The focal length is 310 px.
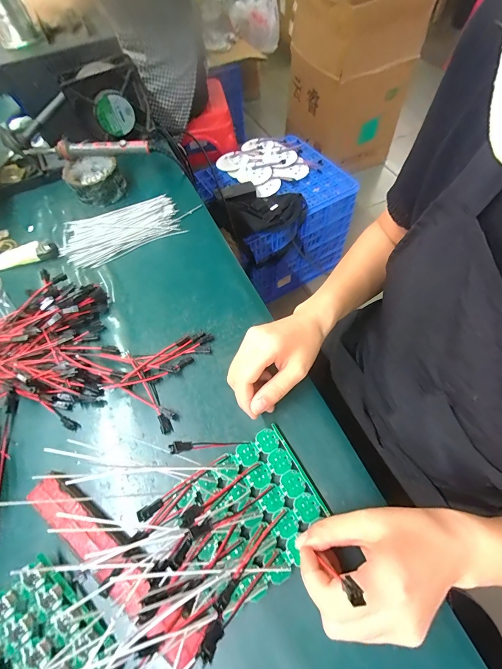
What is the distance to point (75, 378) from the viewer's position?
0.338 metres

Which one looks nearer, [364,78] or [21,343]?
[21,343]

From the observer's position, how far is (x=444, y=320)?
246mm

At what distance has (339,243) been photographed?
1196 mm

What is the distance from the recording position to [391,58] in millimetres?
1217

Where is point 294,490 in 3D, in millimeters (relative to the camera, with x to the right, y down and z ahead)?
(39, 141, 276)

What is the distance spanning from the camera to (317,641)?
0.234 metres

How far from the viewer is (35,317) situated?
14.21 inches

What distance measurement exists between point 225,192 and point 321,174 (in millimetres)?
341

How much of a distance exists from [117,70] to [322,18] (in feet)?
3.683

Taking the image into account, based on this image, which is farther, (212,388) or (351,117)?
(351,117)

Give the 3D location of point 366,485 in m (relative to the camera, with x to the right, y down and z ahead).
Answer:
(0.105, 0.137, 0.279)

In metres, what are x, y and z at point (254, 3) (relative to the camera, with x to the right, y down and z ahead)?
(0.020, -1.858, 1.723)

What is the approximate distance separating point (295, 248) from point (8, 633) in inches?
40.63

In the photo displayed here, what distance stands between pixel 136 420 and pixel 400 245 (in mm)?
312

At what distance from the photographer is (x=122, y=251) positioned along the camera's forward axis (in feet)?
1.469

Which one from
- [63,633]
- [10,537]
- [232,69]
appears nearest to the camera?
[63,633]

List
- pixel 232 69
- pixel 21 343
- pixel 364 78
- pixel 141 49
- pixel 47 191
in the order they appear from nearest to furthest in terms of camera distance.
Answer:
pixel 21 343, pixel 47 191, pixel 141 49, pixel 364 78, pixel 232 69

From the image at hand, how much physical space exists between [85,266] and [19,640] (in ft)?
1.285

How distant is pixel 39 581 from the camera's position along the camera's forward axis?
9.74 inches

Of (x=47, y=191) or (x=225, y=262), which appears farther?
(x=47, y=191)

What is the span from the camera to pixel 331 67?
1.140 metres

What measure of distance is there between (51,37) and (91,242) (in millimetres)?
359
